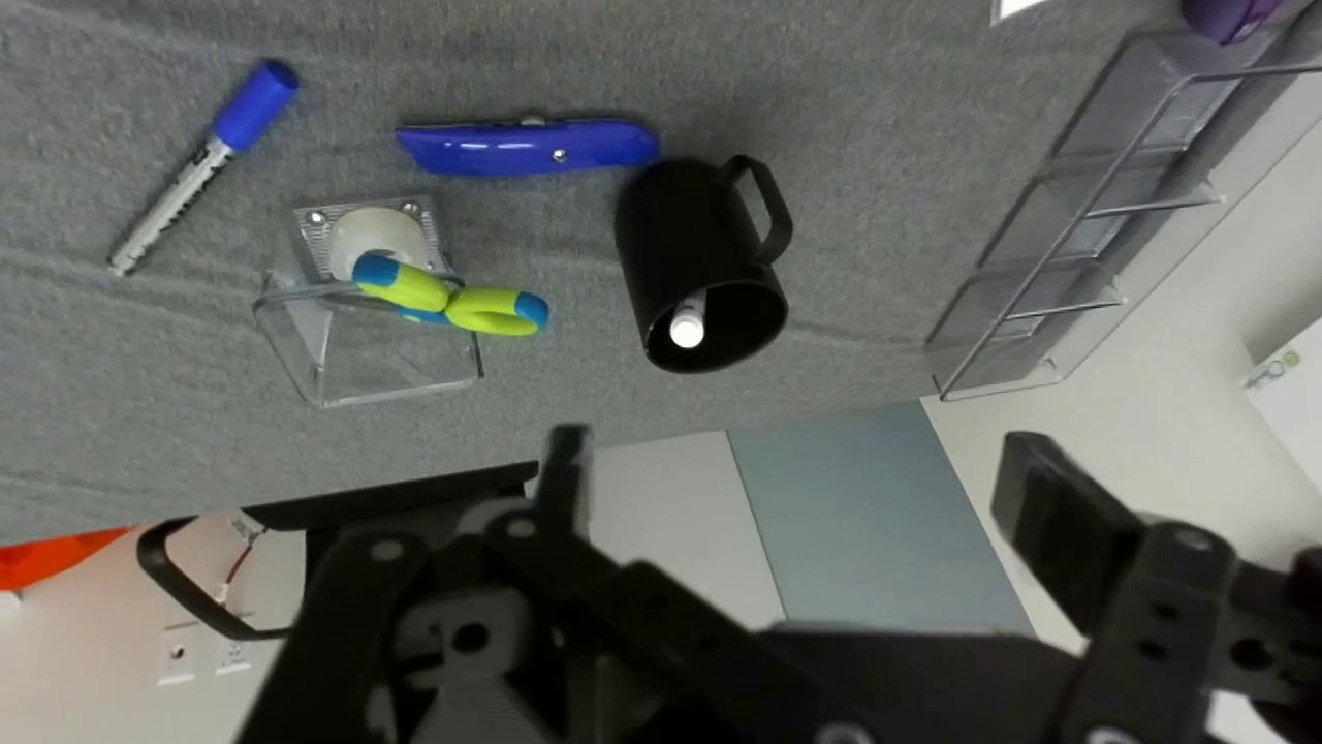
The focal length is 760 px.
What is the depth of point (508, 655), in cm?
11.4
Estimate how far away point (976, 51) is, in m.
0.44
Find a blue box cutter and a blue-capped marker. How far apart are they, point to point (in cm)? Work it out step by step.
Blue box cutter: at (527, 147), depth ≈ 40.6 cm
Blue-capped marker: at (201, 166), depth ≈ 37.2 cm
Gap in the image plane ≈ 15.5 cm
Depth gap = 40.6 - 37.2 = 3.4 cm
Distance = √(gap in the image plane² + depth gap²) = √(15.5² + 3.4²) = 15.9 cm
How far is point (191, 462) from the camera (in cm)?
60.8
